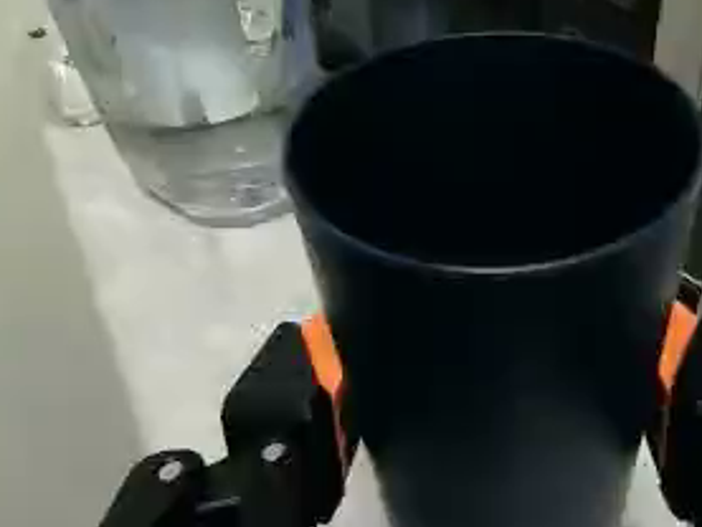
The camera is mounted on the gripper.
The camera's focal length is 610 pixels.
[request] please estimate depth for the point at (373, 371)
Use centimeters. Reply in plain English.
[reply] From where the picture was taken, the point at (373, 371) is about 11.0 cm away.
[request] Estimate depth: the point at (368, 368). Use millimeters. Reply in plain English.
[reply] The camera sees the point at (368, 368) at a depth of 111 mm.
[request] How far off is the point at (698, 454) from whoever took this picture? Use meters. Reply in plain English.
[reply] From the lens, the point at (698, 454) is about 0.114 m away.
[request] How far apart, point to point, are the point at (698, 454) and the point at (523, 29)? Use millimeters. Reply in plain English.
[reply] Measured point to point, the point at (698, 454) and the point at (523, 29) are 187 mm apart.
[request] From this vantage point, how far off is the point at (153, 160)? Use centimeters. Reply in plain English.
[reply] Seen from the camera, the point at (153, 160) lies at a depth of 43.1 cm.
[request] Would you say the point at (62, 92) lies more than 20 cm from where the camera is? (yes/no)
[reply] yes
